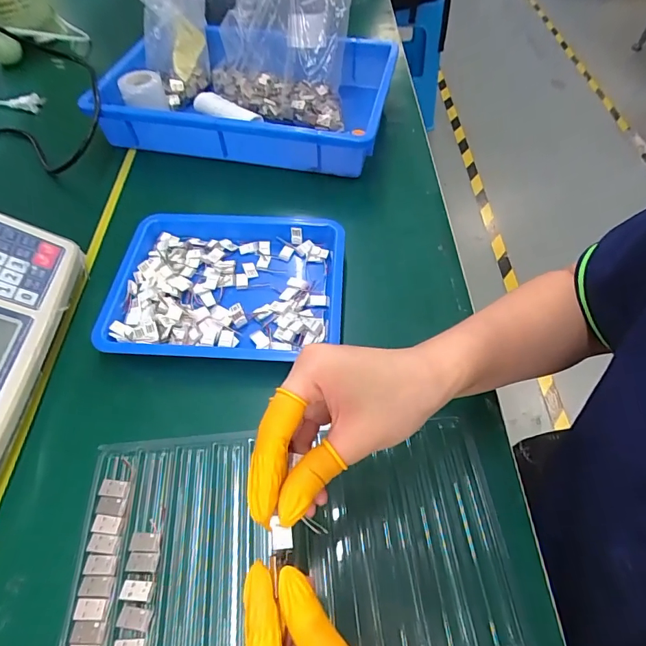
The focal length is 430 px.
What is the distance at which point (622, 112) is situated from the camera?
1.95 meters

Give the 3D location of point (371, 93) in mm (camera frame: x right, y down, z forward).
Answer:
(71, -337, 638)

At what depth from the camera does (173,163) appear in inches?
22.60

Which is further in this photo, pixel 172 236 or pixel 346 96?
pixel 346 96

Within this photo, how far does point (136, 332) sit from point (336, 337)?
0.18m

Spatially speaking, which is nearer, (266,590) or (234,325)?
(266,590)

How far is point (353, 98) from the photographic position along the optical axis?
635 millimetres

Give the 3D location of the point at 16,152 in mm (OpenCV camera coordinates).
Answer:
(-413, -229, 584)

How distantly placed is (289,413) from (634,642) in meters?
0.20

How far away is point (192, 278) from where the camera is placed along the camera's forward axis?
1.450ft

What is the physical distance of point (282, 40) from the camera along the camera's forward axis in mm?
616

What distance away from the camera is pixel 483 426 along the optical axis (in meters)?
0.35

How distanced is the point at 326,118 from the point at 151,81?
224 mm

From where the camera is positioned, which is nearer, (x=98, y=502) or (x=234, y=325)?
(x=98, y=502)

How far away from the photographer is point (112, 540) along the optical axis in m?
0.30

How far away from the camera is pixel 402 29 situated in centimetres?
162.3

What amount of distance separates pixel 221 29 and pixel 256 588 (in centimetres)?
67.2

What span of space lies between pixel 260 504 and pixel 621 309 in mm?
245

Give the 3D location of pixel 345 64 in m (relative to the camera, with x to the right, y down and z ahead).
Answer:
(0.033, -0.367, 0.616)

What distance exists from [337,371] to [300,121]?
457 millimetres

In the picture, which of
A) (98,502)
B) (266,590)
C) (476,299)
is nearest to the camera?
(266,590)

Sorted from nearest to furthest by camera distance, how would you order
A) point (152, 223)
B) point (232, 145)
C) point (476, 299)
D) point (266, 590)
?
point (266, 590)
point (152, 223)
point (232, 145)
point (476, 299)

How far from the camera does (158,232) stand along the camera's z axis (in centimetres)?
47.3
